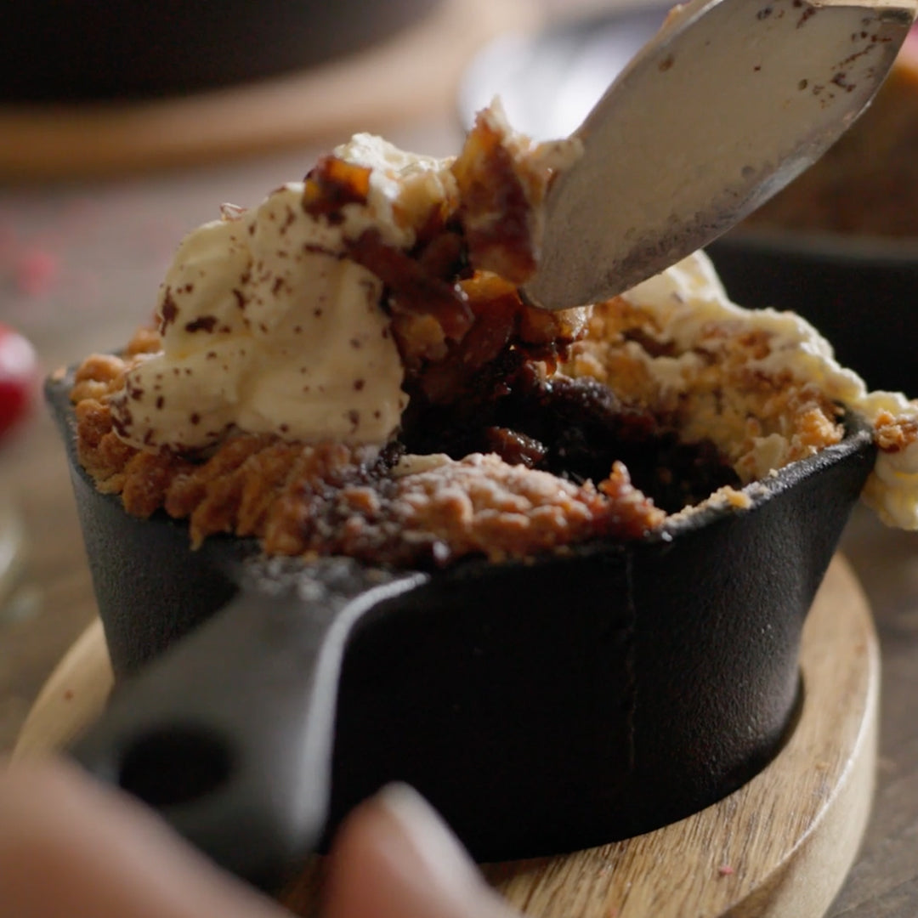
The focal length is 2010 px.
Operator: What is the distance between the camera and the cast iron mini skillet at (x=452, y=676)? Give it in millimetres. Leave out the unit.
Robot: 264
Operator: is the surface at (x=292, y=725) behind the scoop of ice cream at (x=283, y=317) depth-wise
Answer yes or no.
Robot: No
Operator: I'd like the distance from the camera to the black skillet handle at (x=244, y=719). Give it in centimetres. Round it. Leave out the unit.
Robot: 23
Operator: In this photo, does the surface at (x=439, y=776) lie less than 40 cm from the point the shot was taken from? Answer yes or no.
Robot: Yes
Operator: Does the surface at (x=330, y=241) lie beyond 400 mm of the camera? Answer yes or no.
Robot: No
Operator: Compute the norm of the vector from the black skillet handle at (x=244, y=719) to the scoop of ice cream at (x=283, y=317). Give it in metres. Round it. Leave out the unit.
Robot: 0.06
